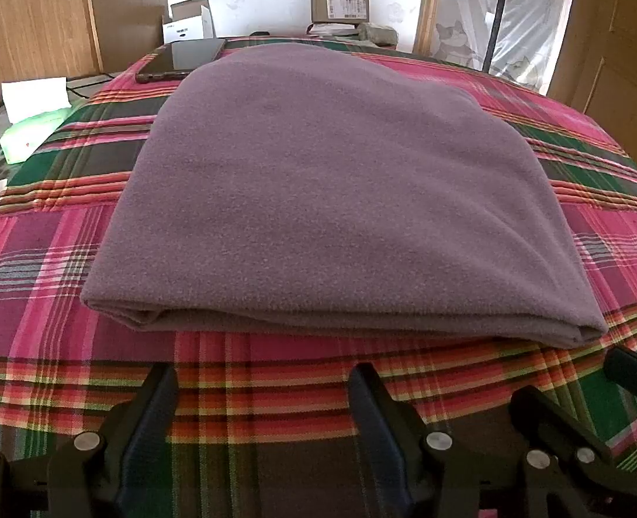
Pixel (168, 415) is how far from pixel (105, 280)? Use cm. Reply in plain English.
=> Best guess: 4.8cm.
Which has more distance from the camera: pixel (168, 415) or pixel (10, 102)? Reply in plain English.
=> My answer is pixel (10, 102).
What distance is pixel (499, 63) from the camera at? Use cm. Reply in plain English.
=> Approximately 145.4cm.
